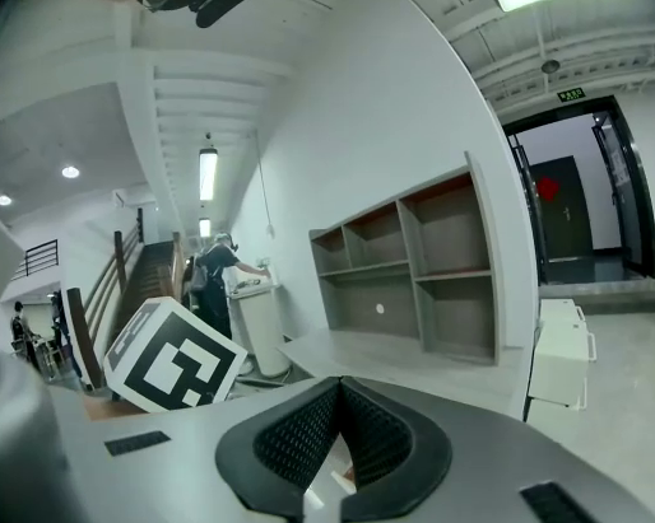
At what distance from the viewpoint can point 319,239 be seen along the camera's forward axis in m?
1.105

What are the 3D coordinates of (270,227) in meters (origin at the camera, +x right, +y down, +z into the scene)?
(-0.560, -0.342, 1.882)

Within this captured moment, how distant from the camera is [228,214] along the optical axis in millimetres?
3457

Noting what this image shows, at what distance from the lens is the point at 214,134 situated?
72.21 inches

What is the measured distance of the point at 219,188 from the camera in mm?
2898

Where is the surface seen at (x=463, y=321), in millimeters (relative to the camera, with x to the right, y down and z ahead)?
(482, 207, 564)

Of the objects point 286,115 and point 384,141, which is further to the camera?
point 286,115

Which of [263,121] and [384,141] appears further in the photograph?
[263,121]

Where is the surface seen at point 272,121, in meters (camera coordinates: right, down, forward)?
(-0.530, -1.301, 1.587)

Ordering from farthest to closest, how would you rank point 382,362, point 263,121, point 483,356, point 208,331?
point 263,121 → point 382,362 → point 483,356 → point 208,331

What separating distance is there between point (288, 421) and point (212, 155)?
2.340 meters

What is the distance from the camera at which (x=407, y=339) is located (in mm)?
732

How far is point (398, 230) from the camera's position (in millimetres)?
754

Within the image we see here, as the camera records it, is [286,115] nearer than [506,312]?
No

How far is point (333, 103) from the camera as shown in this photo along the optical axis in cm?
93.7

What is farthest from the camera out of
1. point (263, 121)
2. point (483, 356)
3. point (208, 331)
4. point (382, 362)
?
point (263, 121)

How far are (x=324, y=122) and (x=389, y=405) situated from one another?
1.302 metres

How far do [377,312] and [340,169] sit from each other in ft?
2.520

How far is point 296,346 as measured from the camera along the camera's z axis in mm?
931

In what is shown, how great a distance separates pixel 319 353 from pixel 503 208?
0.888m

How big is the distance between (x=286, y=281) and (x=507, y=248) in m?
1.652

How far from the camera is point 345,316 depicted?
1.121 metres

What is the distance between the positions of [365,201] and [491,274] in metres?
0.630
